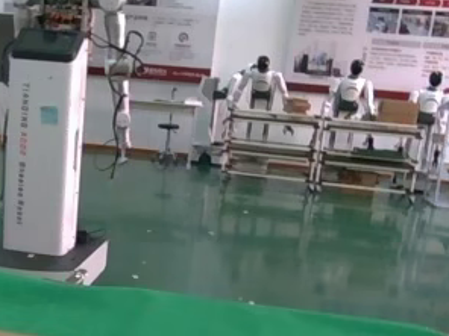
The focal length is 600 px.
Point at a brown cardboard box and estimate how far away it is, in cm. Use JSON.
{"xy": [396, 112], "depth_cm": 565.5}
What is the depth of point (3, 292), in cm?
79.7
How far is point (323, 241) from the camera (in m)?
4.216
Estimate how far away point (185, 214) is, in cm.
463.6
